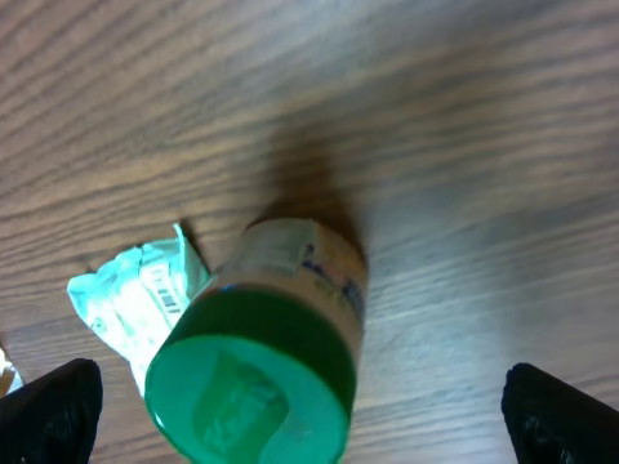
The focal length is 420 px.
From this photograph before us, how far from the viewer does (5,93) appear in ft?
0.615

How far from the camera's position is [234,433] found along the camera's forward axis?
12.3cm

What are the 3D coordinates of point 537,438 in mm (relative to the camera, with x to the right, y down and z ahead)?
(45, 41, 83)

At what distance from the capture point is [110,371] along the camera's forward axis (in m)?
0.259

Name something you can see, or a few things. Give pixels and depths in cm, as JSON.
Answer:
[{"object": "teal packet", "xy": [137, 297], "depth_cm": 20.0}, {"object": "jar", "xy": [258, 373], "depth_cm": 11.8}]

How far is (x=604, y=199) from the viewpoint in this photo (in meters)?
0.158

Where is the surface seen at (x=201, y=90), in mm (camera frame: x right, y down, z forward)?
(-44, -58, 170)

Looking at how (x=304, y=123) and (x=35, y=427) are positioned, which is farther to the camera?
(x=304, y=123)

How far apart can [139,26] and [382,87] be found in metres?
0.098

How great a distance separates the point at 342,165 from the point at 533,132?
72 mm

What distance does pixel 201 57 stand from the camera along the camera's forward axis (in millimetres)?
164

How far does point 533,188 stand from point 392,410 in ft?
0.450

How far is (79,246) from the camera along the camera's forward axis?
21.9 centimetres

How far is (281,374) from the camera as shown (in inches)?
4.60

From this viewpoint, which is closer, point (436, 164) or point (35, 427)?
point (35, 427)

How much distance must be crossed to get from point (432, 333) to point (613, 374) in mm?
82

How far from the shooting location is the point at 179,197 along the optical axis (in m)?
0.194

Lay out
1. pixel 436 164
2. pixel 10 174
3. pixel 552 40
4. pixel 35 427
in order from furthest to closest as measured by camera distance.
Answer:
1. pixel 10 174
2. pixel 436 164
3. pixel 552 40
4. pixel 35 427
